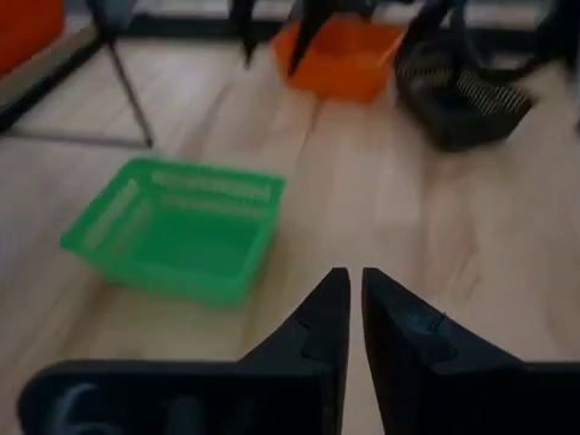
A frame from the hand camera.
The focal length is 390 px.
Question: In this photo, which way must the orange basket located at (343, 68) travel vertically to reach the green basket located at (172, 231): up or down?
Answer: Down

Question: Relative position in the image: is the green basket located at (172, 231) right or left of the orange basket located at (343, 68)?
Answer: Left

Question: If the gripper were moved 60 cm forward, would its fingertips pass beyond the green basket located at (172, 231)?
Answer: Yes

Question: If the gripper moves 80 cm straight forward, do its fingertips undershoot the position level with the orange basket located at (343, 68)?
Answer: No

